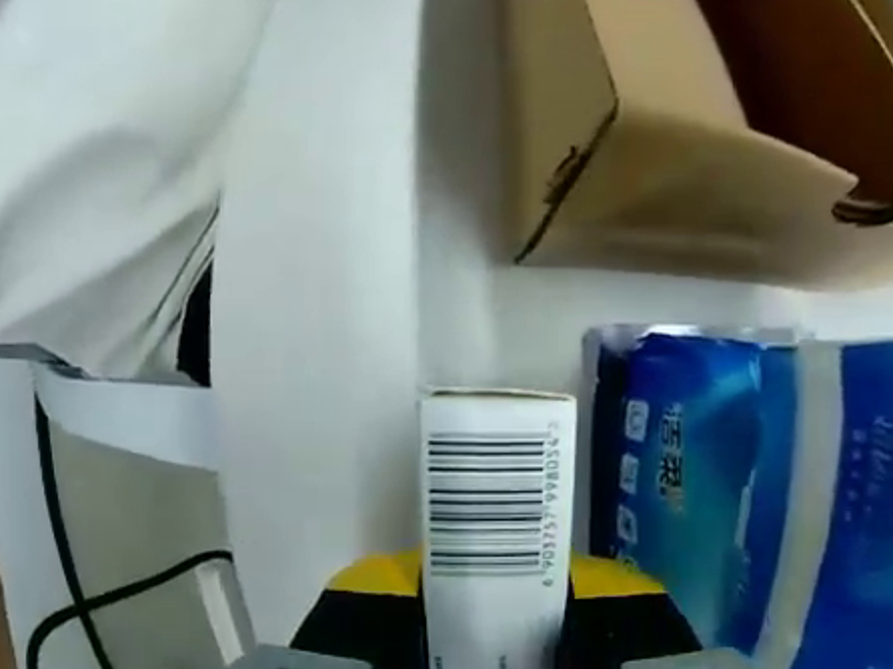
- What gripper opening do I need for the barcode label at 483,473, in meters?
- Just about 0.021 meters.
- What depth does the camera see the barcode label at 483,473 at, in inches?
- Its depth is about 2.9 inches.
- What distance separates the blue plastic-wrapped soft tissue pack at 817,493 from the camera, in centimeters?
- About 5.1 centimeters from the camera.
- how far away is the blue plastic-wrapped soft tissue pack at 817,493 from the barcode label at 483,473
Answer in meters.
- Straight line: 0.060 meters.
